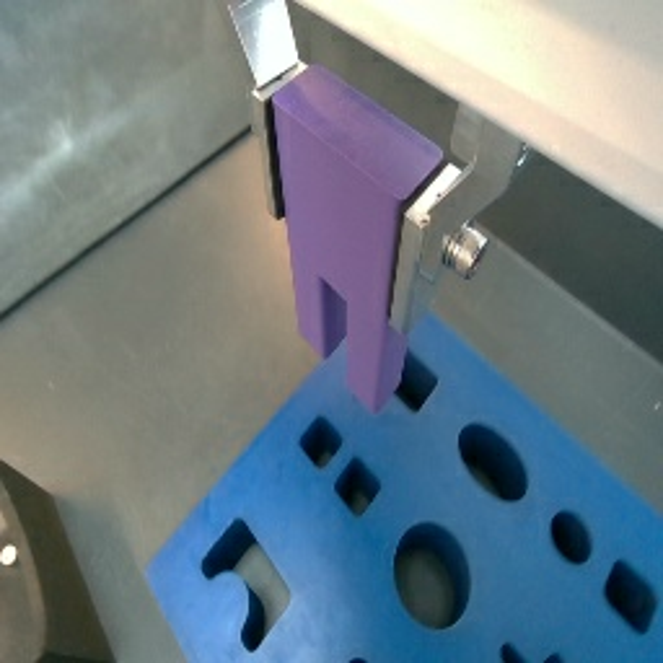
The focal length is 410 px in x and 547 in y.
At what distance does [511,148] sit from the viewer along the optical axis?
8.8 cm

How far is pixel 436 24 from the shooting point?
77 mm

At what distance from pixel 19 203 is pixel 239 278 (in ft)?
0.756

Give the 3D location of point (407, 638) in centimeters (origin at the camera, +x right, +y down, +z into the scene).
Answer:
(4.4, 12.2, 21.3)

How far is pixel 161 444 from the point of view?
1.071 feet

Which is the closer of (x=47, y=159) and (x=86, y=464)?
(x=86, y=464)

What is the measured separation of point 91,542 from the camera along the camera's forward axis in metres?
0.295

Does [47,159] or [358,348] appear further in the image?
[47,159]

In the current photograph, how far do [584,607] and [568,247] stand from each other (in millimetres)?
222

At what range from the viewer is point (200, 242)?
425 millimetres

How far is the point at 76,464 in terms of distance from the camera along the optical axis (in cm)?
32.3

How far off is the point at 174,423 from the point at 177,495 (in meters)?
0.048

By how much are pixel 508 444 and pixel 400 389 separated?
0.306 feet

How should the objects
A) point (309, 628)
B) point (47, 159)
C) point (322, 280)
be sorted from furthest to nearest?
point (47, 159)
point (309, 628)
point (322, 280)

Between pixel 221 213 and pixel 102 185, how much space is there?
0.424ft

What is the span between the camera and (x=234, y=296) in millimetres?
389

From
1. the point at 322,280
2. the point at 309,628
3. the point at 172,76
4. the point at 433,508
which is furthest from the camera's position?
the point at 172,76

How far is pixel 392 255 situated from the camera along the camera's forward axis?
0.120m

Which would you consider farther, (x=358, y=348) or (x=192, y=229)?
(x=192, y=229)

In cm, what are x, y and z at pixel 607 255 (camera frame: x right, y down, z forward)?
(22.9, -4.6, 32.3)

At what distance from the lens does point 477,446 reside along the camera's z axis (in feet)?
0.916

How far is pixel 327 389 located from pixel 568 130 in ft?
0.745

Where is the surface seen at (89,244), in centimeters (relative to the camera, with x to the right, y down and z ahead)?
(-25.0, -6.9, 42.7)
